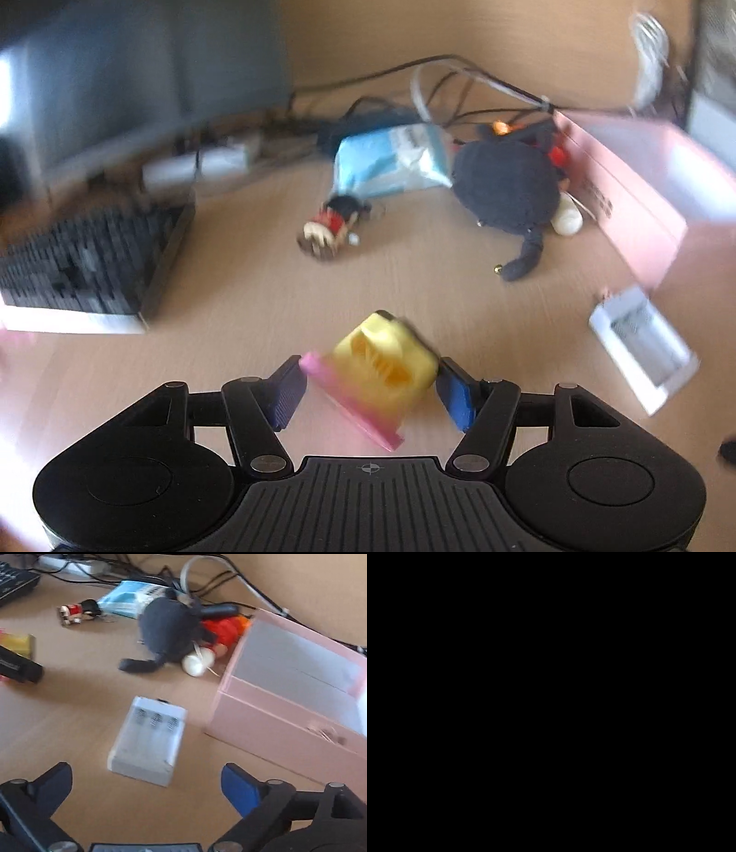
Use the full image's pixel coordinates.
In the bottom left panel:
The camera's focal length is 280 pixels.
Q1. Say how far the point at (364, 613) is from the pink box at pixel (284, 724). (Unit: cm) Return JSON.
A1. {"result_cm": 33.5}

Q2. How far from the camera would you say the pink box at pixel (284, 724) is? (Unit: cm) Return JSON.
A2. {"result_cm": 22.7}

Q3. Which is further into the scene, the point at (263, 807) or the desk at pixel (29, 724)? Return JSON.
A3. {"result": "desk at pixel (29, 724)"}

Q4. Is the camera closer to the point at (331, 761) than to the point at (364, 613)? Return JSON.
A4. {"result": true}

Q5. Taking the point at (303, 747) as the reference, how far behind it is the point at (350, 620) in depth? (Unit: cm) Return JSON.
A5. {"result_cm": 18.3}

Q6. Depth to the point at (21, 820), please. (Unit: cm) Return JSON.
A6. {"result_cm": 6.1}

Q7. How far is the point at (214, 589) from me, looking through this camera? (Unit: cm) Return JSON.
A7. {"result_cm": 50.5}

